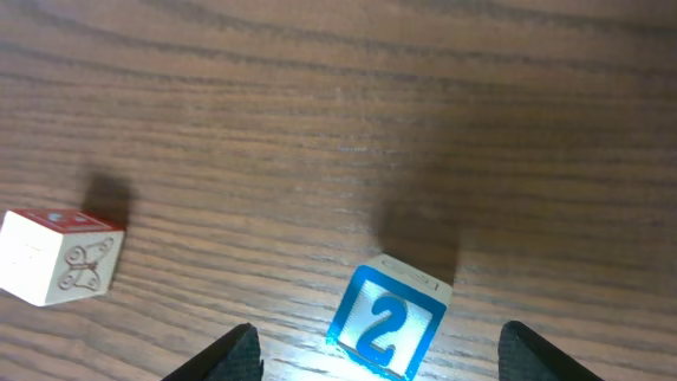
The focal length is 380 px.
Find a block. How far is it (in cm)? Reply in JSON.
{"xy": [59, 243], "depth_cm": 14.4}
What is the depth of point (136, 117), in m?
0.17
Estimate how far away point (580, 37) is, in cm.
12.9
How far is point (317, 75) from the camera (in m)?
0.15
